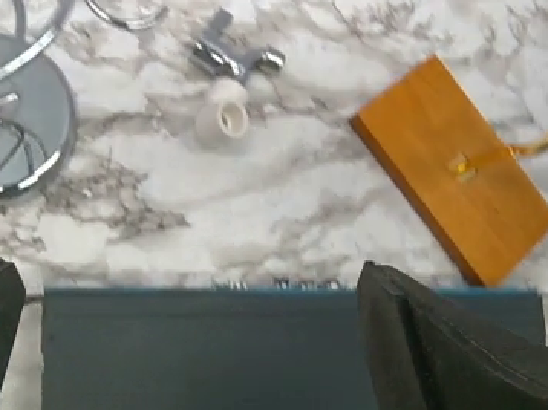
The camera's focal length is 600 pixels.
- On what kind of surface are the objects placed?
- The objects are placed on a white surface with grey and brownish marble-like veining.
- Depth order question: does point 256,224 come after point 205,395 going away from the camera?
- Yes
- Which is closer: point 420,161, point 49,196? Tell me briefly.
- Closer: point 49,196
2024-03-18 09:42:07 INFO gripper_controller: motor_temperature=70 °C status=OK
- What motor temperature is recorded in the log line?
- The recorded motor temperature is 70 °C.
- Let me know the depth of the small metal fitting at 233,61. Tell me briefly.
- Roughly 53.8 cm.
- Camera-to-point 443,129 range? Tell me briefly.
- Point 443,129 sits about 61.2 cm away.
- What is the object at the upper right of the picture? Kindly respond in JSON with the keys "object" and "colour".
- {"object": "rectangular block or box with a cord-like piece attached", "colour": "orange-brown"}
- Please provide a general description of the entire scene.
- Several objects rest on a pale, marbled surface, including an orange-brown rectangular block, a metal fitting with a whitish end, and a round grey item with shiny curved metal on it. A large, dark, flat object lies along the bottom of the view, and dark gripper parts are visible at the lower edges.
